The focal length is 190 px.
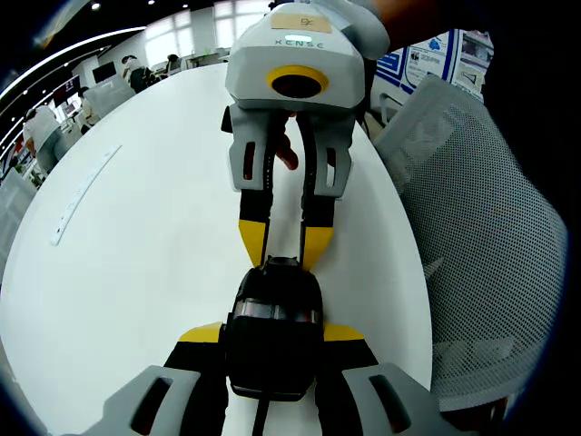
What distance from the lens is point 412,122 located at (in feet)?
0.779

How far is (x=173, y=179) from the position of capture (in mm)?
244

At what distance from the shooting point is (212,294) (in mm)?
160

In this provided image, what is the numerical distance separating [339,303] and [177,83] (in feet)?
3.953

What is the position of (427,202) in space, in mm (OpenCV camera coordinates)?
(207, -40, 212)

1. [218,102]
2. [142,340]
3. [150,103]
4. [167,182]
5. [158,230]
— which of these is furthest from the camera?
[150,103]

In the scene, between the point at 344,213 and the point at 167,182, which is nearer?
the point at 344,213

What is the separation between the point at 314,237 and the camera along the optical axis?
0.472ft

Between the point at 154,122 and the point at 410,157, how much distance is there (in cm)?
60.5

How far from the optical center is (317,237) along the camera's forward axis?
0.144m

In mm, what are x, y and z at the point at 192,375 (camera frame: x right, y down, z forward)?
(-31, 52, 49)

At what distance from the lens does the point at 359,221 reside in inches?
8.21

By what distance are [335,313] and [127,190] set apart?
338 millimetres

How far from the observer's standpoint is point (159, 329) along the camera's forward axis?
0.137m

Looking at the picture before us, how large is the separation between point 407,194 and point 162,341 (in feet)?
1.198

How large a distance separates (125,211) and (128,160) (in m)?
0.165

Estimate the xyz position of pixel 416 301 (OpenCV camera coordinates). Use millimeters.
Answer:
(142, 74, 155)

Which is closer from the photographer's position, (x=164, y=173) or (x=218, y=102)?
(x=164, y=173)

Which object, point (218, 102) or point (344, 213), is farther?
point (218, 102)

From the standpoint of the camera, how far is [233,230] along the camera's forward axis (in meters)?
0.198

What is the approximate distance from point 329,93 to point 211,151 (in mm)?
254

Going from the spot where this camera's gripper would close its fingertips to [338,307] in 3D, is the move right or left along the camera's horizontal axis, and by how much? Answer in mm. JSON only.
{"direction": "right", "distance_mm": 47}

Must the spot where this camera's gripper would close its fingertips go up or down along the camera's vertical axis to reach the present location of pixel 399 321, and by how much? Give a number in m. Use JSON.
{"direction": "down", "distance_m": 0.029}

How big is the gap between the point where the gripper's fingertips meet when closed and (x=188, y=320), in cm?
9.4

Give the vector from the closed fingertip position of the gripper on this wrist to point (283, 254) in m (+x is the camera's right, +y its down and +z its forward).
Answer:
(-0.001, -0.035, 0.069)

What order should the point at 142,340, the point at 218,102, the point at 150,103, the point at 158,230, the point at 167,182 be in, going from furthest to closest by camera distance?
the point at 150,103
the point at 218,102
the point at 167,182
the point at 158,230
the point at 142,340

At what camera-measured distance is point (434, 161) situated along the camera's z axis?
19.9 cm
